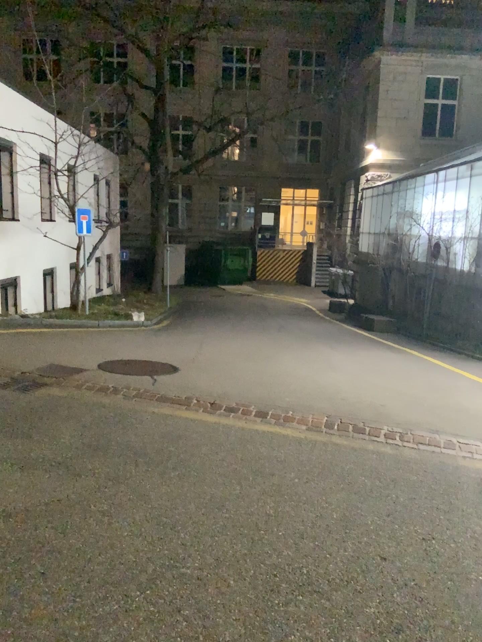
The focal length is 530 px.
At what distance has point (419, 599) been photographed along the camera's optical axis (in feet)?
8.41

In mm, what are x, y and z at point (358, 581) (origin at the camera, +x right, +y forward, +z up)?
(591, 2654, -1332)

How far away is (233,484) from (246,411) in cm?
141

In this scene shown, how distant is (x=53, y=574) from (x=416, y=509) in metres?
2.20

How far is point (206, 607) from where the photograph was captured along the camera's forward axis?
2.40 m

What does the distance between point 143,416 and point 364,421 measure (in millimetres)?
2004

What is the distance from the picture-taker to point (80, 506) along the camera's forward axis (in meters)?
3.14

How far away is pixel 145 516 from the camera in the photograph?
310 centimetres

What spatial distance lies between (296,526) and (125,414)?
85.3 inches

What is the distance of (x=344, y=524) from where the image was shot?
317cm

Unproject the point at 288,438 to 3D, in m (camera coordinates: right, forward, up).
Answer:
(0.41, 4.50, -1.05)

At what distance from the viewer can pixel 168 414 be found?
487 cm

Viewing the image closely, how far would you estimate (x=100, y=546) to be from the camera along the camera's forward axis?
109 inches

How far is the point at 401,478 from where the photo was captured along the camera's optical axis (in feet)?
12.6

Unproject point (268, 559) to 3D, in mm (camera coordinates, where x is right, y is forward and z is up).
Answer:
(149, 2781, -1278)

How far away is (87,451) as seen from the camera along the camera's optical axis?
3.92 meters
